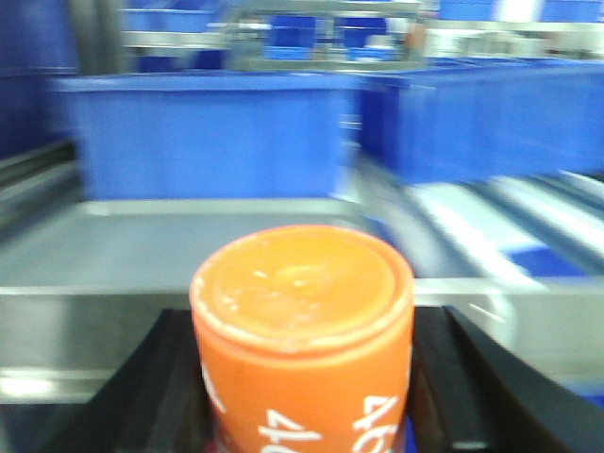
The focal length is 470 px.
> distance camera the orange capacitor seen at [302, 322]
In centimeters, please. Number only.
8.1
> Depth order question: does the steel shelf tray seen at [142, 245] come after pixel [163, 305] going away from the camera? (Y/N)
Y
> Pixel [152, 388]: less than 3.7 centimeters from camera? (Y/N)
N
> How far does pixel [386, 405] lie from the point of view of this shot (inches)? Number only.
3.4
